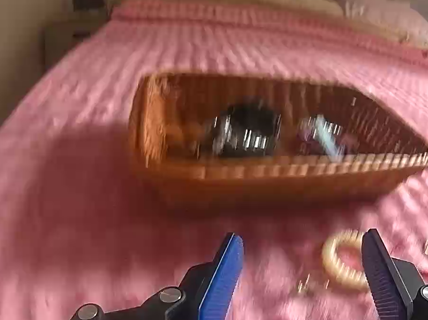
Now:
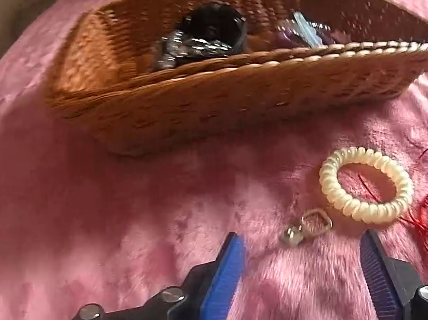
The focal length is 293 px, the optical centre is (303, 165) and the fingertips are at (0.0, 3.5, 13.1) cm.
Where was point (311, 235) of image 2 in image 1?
[313, 290]
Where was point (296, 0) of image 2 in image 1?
[316, 100]
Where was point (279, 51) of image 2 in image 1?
[303, 158]
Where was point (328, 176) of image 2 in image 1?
[328, 251]
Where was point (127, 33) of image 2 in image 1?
[175, 102]
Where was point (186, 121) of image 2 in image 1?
[229, 197]
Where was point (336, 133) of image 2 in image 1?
[337, 220]
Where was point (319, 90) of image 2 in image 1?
[328, 187]
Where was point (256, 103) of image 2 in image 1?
[281, 192]
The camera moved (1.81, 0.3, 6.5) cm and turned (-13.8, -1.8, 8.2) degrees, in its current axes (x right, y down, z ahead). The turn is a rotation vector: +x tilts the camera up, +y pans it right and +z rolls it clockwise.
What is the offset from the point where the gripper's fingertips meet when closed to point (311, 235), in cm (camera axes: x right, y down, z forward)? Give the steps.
Same point in image 1: (313, 290)
Lens distortion: too large to triangulate
Depth by eye ≈ 14.3 cm
Right of the camera = (x − centre x) × depth / focal length = (311 − 303) × 14.3 / 293 = 0.4 cm
Down from the camera = (y − centre y) × depth / focal length = (235 − 165) × 14.3 / 293 = 3.4 cm
Offset = (right, down, depth) − fingertips = (0.4, 3.4, 14.3) − (0.0, 3.5, 13.1) = (0.4, -0.1, 1.2) cm
Would closing now pinch that exact spot? maybe
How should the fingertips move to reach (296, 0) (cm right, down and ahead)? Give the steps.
Same point in image 1: (316, 100)
Lens distortion: too large to triangulate
Depth by eye ≈ 28.1 cm
Right of the camera ≈ -0.8 cm
Down from the camera ≈ -18.0 cm
Offset = (right, down, depth) − fingertips = (-0.8, -18.0, 28.1) − (0.0, 3.5, 13.1) = (-0.8, -21.5, 15.0) cm
Would closing now pinch that exact spot? no
